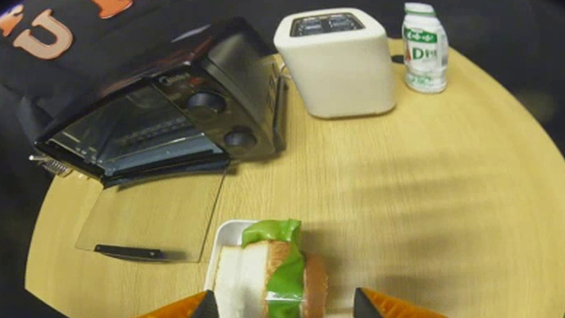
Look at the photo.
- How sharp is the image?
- The image is rather soft and slightly blurry, with little fine detail.
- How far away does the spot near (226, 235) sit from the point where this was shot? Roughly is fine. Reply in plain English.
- The camera sees the spot near (226, 235) at a depth of 275 millimeters.
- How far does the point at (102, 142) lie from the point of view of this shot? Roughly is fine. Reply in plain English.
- The distance between the lens and the point at (102, 142) is 424 millimeters.
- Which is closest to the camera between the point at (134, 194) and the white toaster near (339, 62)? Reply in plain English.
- Of the point at (134, 194) and the white toaster near (339, 62), the one in front from the camera's view is the white toaster near (339, 62).
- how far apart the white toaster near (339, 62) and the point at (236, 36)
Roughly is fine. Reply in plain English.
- The white toaster near (339, 62) and the point at (236, 36) sit about 136 millimeters from each other.
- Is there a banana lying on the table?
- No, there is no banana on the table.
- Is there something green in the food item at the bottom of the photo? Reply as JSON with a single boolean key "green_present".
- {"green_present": true}
